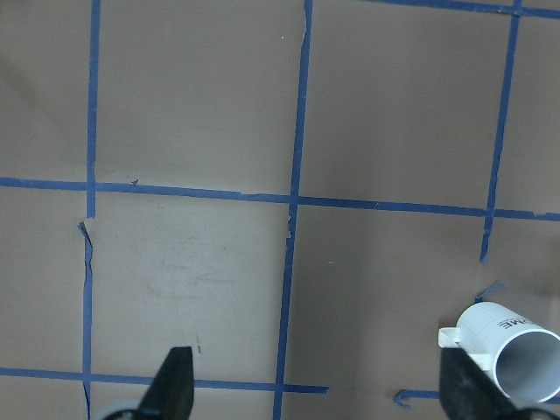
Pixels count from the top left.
Input: Left or right of the claw is the cup at pixel (518, 352)?
Output: Right.
Input: I want to know how far the cup at pixel (518, 352) is from the camera. I need it in cm. Round it.
Output: ~48 cm.
